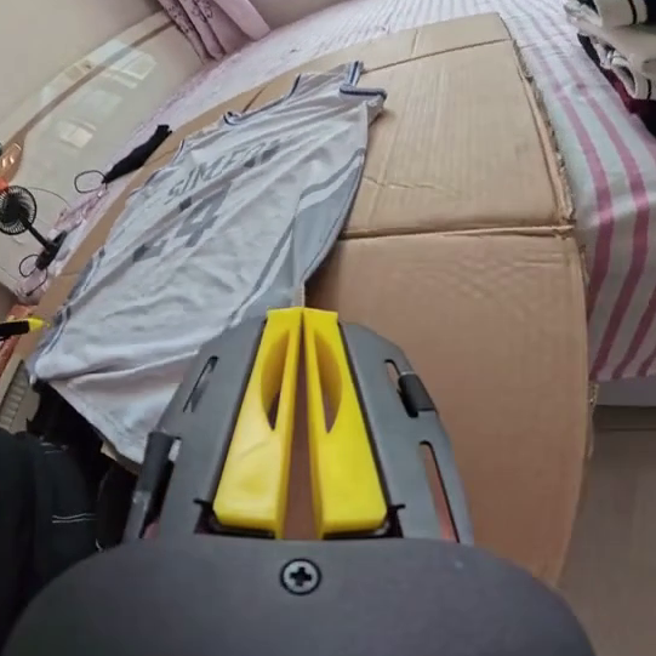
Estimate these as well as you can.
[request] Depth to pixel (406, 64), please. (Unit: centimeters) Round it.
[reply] 57 cm
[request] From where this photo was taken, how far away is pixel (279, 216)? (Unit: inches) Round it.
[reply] 18 in
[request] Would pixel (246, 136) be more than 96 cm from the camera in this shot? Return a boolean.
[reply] false
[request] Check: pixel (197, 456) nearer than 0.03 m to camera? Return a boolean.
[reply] false
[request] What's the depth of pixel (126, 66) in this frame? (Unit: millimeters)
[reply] 1607 mm
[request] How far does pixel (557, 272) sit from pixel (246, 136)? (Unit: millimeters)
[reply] 706 mm
